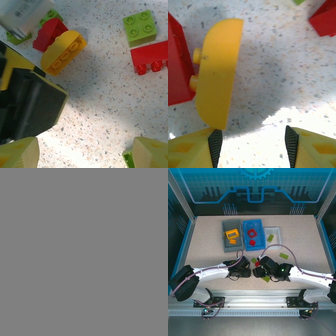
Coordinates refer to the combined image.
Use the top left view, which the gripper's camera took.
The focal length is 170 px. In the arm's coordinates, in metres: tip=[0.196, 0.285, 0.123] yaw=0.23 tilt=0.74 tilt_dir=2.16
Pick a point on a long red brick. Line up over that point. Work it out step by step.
Long red brick: pixel (165, 53)
Where the gripper would land: (114, 132)
Gap right in the image ≈ 0.059 m
Gap up in the image ≈ 0.078 m
Image right, in the arm's axes = (cos(yaw), sin(yaw)) = (cos(0.23), sin(0.23)) = (0.974, 0.228)
Image up, in the arm's axes = (-sin(yaw), cos(yaw)) = (-0.228, 0.974)
Move = gap right × image right + gap up × image up = 0.059 × (0.974, 0.228) + 0.078 × (-0.228, 0.974) = (0.040, 0.089) m
Target = tip + move = (0.196, 0.285) + (0.040, 0.089) = (0.236, 0.374) m
Length of the move = √(0.040² + 0.089²) = 0.098 m
Lined up before moving (within 0.02 m)? 0.098 ≥ 0.02, so no
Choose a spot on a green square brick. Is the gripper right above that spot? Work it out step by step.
Green square brick: pixel (140, 26)
Where the gripper would land: (114, 132)
Gap right in the image ≈ 0.039 m
Gap up in the image ≈ 0.117 m
Image right, in the arm's axes = (cos(yaw), sin(yaw)) = (cos(0.23), sin(0.23)) = (0.974, 0.228)
Image up, in the arm's axes = (-sin(yaw), cos(yaw)) = (-0.228, 0.974)
Move = gap right × image right + gap up × image up = 0.039 × (0.974, 0.228) + 0.117 × (-0.228, 0.974) = (0.011, 0.123) m
Target = tip + move = (0.196, 0.285) + (0.011, 0.123) = (0.207, 0.408) m
Length of the move = √(0.011² + 0.123²) = 0.123 m
Lined up (within 0.02 m)? 0.123 ≥ 0.02, so no
